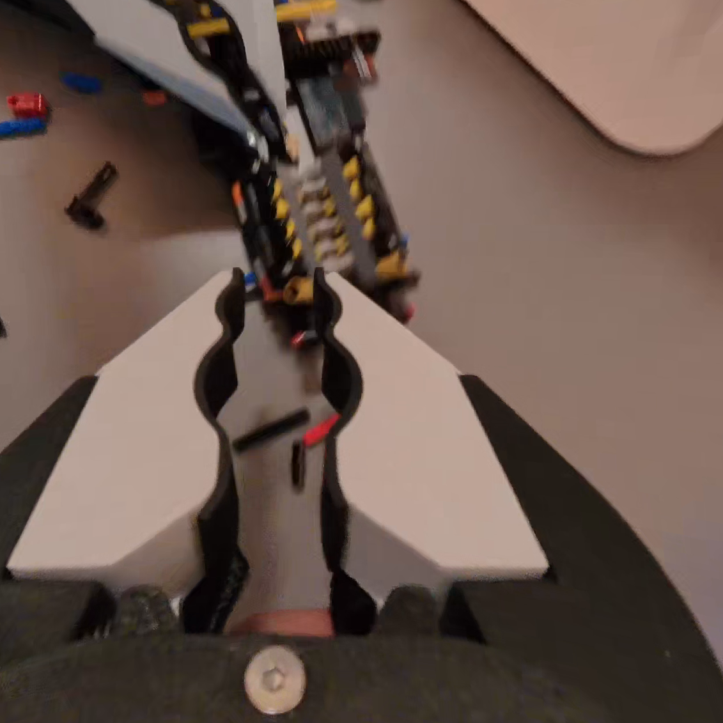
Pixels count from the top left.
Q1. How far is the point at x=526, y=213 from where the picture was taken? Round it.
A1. About 23 cm.

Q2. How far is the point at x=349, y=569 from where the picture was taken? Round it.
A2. About 8 cm.

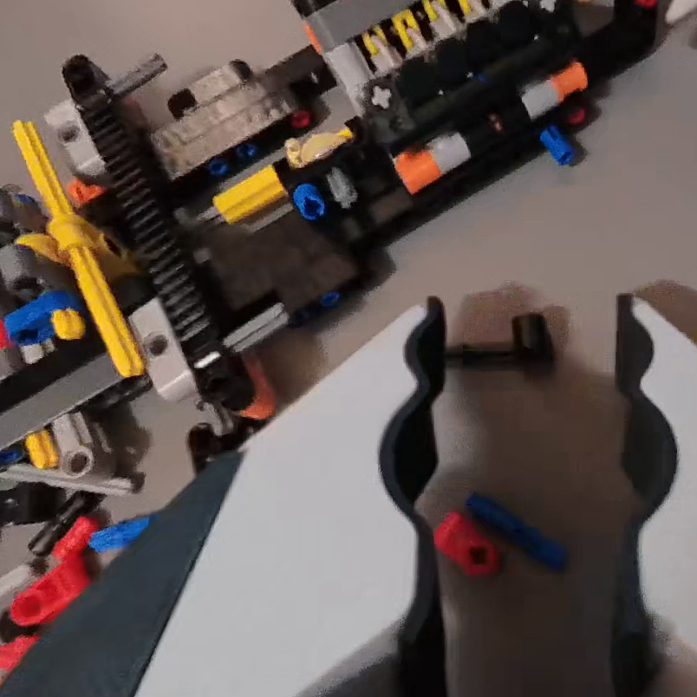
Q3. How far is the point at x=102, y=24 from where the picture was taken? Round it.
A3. About 22 cm.

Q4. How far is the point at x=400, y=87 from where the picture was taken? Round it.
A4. About 15 cm.

